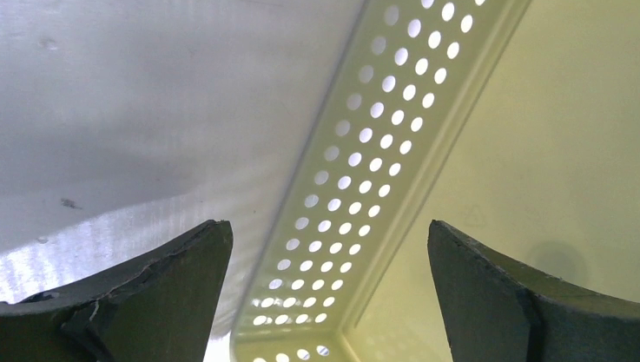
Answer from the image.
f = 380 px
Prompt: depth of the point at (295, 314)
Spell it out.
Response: twenty-four centimetres

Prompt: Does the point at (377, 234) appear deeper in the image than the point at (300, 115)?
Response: yep

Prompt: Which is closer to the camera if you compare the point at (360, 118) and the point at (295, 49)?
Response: the point at (295, 49)

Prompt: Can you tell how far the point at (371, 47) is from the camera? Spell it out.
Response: seventeen centimetres

